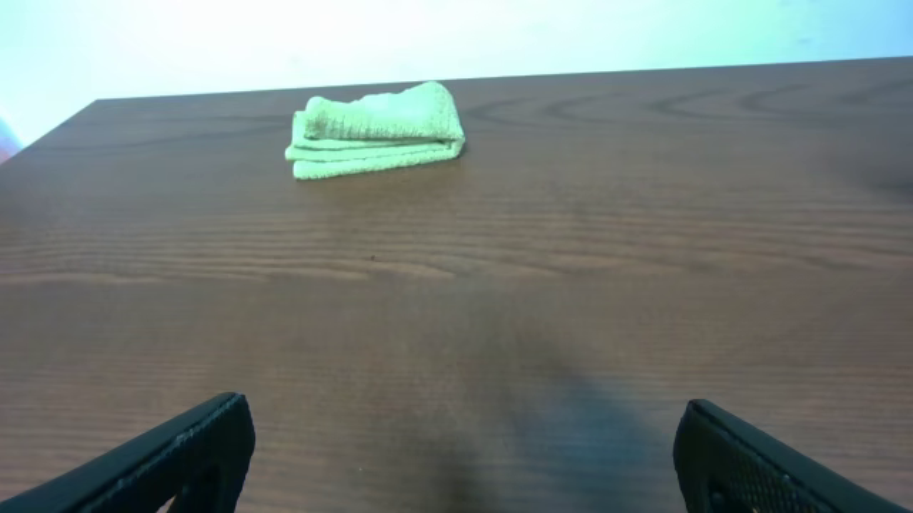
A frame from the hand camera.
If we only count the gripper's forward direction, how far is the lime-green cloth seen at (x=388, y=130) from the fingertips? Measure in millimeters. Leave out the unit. 356
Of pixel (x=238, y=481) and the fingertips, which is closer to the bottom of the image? pixel (x=238, y=481)
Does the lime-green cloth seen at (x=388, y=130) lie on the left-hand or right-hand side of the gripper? left
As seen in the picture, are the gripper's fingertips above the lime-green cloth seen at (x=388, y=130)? no
